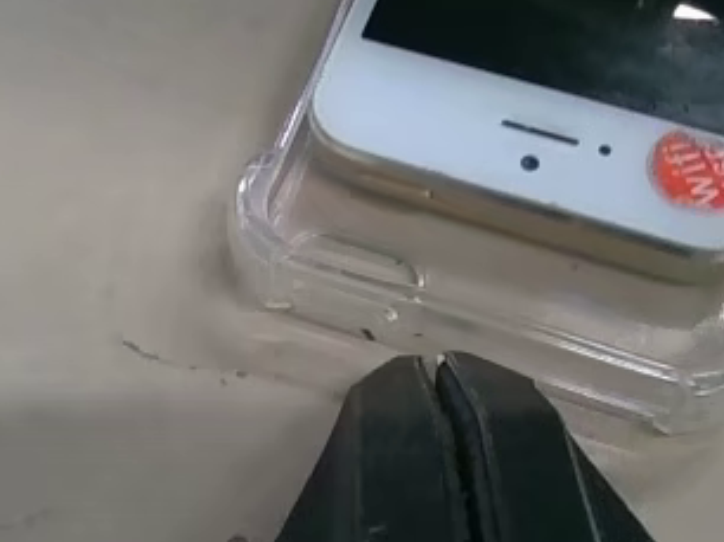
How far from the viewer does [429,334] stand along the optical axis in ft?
0.356

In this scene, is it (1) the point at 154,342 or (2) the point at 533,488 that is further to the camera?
(1) the point at 154,342

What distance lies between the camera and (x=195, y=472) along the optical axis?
10.0 centimetres

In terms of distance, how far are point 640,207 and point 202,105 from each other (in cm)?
5.8

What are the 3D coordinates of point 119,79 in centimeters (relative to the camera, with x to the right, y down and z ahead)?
(-3.2, -2.5, 12.6)

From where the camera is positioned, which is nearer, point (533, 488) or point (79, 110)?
point (533, 488)

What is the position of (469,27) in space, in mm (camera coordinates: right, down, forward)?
(13, -29, 116)

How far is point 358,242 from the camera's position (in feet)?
0.358

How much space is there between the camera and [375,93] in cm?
11.0

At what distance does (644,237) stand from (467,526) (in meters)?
0.047

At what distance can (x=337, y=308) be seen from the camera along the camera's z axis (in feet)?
0.357

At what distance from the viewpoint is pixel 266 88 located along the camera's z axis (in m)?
0.126

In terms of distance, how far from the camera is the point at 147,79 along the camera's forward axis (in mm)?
126

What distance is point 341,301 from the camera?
109 mm

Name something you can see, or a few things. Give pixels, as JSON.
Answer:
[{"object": "thin clear plastic phone case", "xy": [301, 244]}]

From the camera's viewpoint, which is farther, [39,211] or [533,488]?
[39,211]
